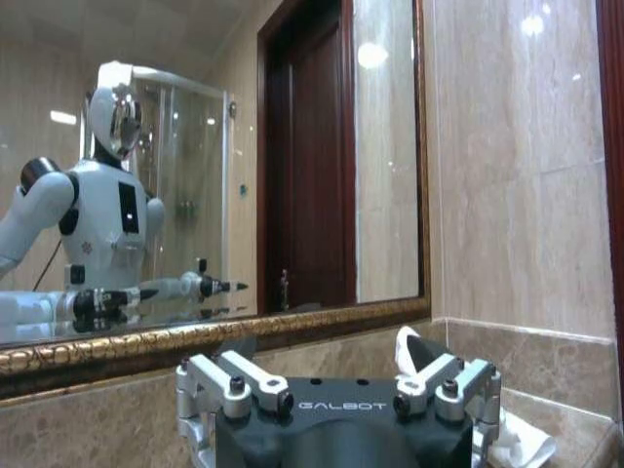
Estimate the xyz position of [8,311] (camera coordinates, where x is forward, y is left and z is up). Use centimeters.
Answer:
(74.6, 73.1, -12.9)

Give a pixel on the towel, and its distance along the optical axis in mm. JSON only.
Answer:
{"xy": [510, 440], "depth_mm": 465}

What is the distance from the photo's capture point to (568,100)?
0.71 meters

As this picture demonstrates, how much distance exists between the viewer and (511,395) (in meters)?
0.73

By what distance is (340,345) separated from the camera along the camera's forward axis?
639 millimetres

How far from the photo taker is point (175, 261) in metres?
2.24

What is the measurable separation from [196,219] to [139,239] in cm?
124.0

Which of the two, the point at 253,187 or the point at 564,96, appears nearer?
the point at 564,96

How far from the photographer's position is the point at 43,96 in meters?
1.69

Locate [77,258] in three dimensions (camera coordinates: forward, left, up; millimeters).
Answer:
(939, 715, -45)

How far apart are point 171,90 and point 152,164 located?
0.37 meters

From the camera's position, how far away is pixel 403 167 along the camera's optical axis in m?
1.05

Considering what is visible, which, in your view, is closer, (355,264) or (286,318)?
(286,318)

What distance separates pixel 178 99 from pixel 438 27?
1676 millimetres

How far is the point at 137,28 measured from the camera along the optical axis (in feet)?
6.01

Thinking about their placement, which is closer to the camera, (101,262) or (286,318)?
(286,318)

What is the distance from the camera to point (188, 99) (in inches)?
82.09

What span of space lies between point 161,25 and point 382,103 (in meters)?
1.65
